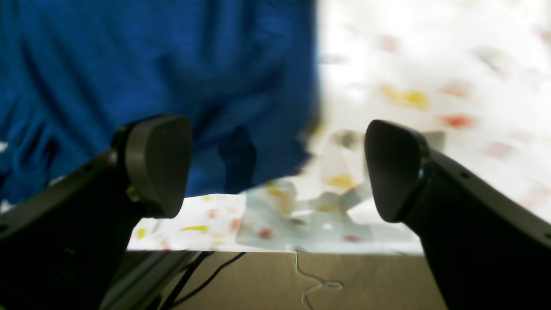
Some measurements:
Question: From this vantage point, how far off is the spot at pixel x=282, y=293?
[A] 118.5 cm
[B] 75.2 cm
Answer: A

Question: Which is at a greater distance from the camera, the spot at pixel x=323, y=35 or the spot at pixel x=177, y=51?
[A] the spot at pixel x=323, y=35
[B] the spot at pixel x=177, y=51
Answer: B

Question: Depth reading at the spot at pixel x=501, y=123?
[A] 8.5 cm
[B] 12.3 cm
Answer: B

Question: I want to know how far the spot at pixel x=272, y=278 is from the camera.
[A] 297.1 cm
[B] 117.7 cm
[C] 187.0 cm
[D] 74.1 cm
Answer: B

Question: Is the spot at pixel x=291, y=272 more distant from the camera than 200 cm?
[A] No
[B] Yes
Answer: A

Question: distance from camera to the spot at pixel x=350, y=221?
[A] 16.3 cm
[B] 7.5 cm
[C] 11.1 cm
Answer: A

